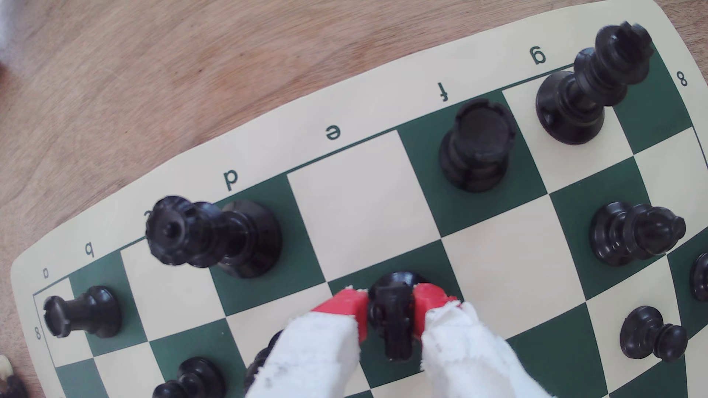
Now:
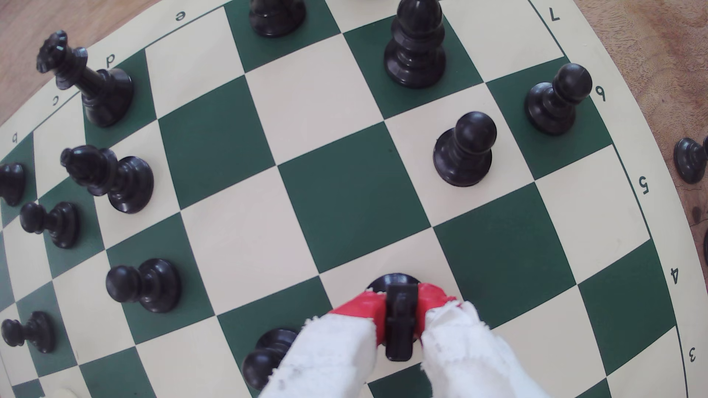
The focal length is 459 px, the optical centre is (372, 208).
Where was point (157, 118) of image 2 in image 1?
[326, 282]
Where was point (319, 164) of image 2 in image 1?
[523, 348]
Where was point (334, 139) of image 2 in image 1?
[539, 324]
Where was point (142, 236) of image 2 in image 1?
out of view
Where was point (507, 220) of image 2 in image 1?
[658, 380]
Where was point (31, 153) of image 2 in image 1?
[122, 280]
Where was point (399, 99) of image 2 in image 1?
[599, 278]
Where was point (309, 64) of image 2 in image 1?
[516, 234]
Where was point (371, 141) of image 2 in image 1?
[572, 324]
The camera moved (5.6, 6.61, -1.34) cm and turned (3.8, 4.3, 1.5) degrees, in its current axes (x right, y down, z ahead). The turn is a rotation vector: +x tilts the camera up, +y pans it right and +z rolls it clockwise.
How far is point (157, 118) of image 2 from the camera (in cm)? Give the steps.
Match in image 1: (326, 282)
Lens distortion: too large to triangulate
Estimated depth ≈ 15.0 cm
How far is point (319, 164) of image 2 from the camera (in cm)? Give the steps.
Match in image 1: (523, 348)
Lens distortion: too large to triangulate
Estimated depth ≈ 14.4 cm
